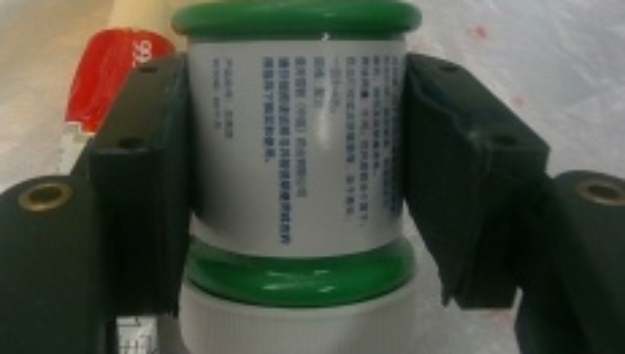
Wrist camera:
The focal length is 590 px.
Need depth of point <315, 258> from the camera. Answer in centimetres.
Depth: 9.0 cm.
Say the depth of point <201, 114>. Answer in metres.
Close to 0.091 m.
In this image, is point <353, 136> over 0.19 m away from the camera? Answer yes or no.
no
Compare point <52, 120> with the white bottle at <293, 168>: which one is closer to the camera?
The white bottle at <293, 168>, it seems.
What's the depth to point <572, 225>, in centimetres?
Maybe 6.9 cm.
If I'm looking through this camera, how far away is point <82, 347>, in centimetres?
Roughly 5.1 cm from the viewpoint.
